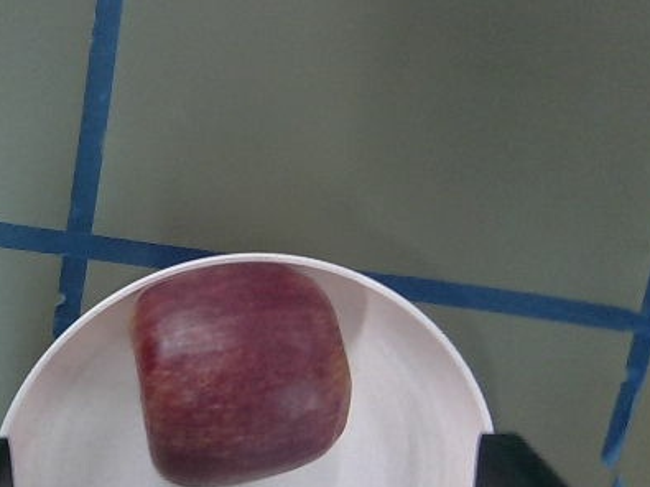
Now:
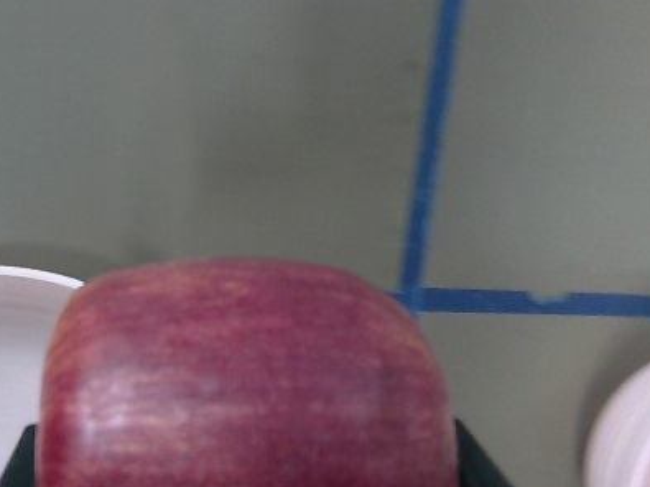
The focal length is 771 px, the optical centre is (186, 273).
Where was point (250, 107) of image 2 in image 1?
[526, 123]
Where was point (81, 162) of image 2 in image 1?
[364, 159]
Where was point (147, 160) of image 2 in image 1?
[424, 163]
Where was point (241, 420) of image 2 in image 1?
moved
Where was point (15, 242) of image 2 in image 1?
[294, 228]
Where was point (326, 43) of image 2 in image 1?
[606, 68]
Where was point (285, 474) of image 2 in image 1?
moved
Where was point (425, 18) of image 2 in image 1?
out of view
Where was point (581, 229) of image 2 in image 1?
out of view
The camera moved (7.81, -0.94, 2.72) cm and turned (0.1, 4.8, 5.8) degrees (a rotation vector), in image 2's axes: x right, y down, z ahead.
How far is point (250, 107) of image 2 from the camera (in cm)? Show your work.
Match in image 1: (526, 123)
Lens distortion: small
With the camera's turn undone = (526, 123) rotated by (-0.1, -4.8, -5.8) degrees = (435, 100)
Parallax in x = 435 - 250 = 185 px
Pixels from centre = 435 - 186 = 249 px
Depth = (focal length × move right - pixels from centre × move ahead) / parallax = (771 × 7.81 - 249 × 2.72) / 185 = (6021.51 - 677.28) / 185 = 5344.23 / 185 = 28.9 cm
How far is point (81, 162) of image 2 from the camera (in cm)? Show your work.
Match in image 1: (364, 159)
Lens distortion: small
With the camera's turn undone = (364, 159) rotated by (-0.1, -4.8, -5.8) degrees = (285, 148)
Parallax in x = 285 - 81 = 204 px
Pixels from centre = 285 - 186 = 99 px
Depth = (focal length × move right - pixels from centre × move ahead) / parallax = (771 × 7.81 - 99 × 2.72) / 204 = (6021.51 - 269.28) / 204 = 5752.23 / 204 = 28.2 cm
